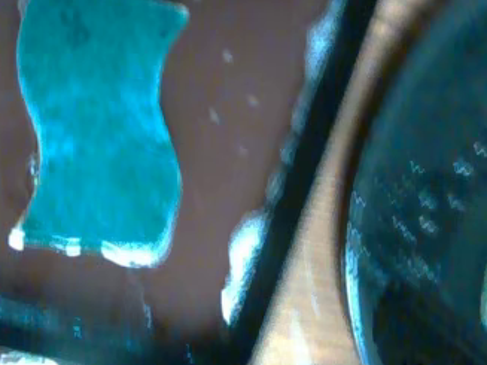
What is the depth value of the wavy teal sponge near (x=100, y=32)?
[1] 31 centimetres
[2] 21 centimetres
Answer: 2
What is the depth value of the tray near (x=195, y=364)?
[1] 25 centimetres
[2] 42 centimetres
Answer: 1
Sideways and up-down adjustment to point the claw at the wavy teal sponge?
[1] right by 3 centimetres and up by 2 centimetres
[2] left by 3 centimetres and up by 2 centimetres
Answer: 2
I need to center on the tray near (x=195, y=364). Shift left or right?
[1] left
[2] right
Answer: 2
